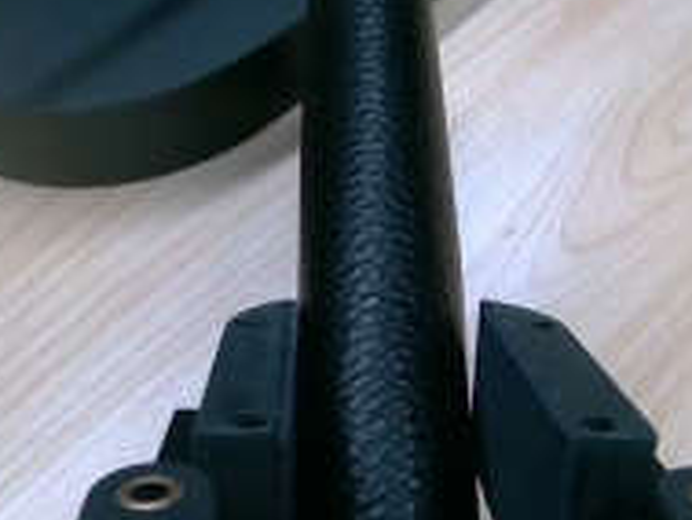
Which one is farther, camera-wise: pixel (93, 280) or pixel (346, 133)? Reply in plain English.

I think pixel (93, 280).

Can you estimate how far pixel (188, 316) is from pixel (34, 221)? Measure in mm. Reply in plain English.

60 millimeters or so.

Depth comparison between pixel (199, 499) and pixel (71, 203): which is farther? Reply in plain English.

That would be pixel (71, 203).

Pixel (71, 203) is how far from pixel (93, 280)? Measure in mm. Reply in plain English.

It's about 30 millimeters.

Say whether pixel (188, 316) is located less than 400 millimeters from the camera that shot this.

yes

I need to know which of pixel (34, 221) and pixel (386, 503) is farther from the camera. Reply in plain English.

Pixel (34, 221) is the farther one.

